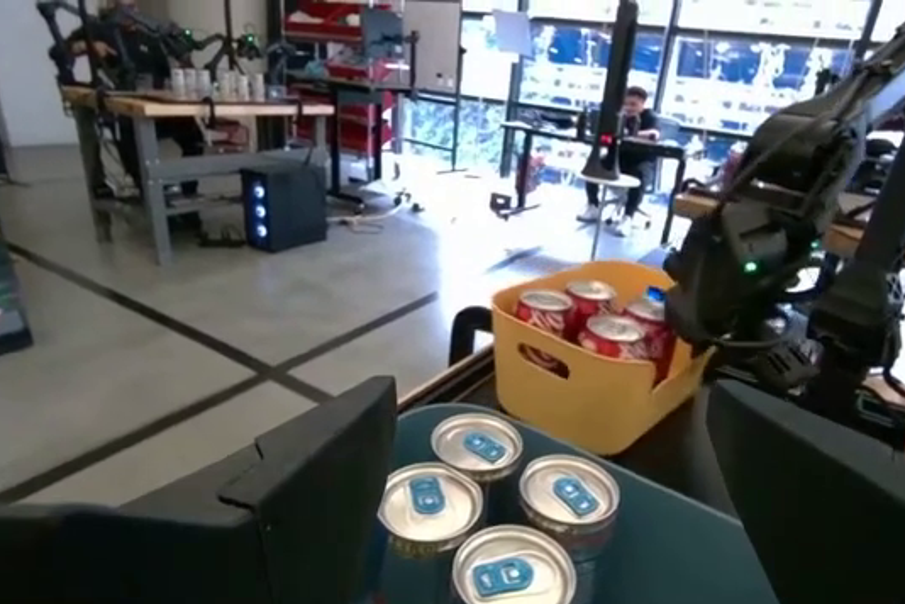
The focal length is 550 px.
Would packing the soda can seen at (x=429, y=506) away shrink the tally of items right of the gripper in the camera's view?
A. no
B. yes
A

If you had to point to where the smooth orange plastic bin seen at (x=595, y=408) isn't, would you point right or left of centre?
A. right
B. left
B

